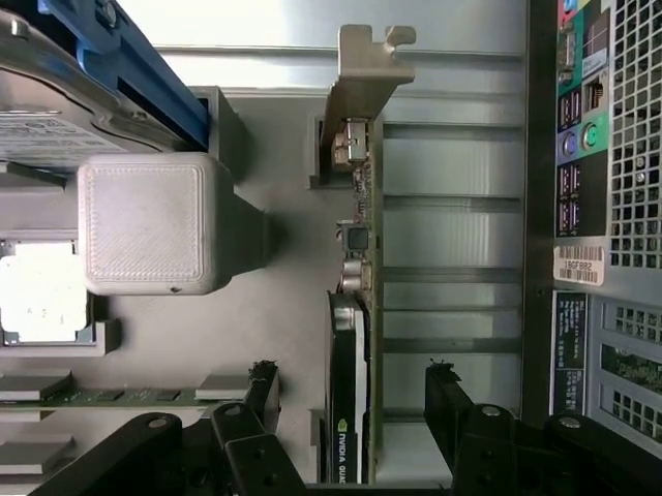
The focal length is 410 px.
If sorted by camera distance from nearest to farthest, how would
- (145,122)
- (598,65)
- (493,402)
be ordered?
(145,122)
(598,65)
(493,402)

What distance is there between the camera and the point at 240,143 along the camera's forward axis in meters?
0.213

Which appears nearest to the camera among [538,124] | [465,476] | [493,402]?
[465,476]

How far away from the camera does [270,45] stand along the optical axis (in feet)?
0.733

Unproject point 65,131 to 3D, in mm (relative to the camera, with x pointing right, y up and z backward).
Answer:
(-88, 41, -134)

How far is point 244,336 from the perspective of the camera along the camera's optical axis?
22.2 centimetres

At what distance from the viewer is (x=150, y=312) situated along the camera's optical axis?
22.0 centimetres

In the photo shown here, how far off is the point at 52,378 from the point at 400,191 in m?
0.211

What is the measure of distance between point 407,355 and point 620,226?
0.121 metres

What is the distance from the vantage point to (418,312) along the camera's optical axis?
0.229 metres

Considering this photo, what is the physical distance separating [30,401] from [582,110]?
0.982ft

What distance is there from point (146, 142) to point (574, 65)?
197mm

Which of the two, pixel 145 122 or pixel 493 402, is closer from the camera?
pixel 145 122

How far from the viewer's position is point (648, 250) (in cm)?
15.1

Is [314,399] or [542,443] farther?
[314,399]

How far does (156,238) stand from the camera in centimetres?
7.9

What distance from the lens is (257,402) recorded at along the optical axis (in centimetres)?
11.4

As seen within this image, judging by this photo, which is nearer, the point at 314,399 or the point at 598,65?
the point at 598,65

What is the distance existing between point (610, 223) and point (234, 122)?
17.8 cm

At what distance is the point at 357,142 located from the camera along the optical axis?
0.141 m

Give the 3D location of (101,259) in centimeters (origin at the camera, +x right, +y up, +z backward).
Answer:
(-4.5, -0.1, -7.9)

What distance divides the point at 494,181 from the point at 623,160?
0.068m

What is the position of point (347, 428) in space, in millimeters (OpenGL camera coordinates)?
(6, -63, -147)
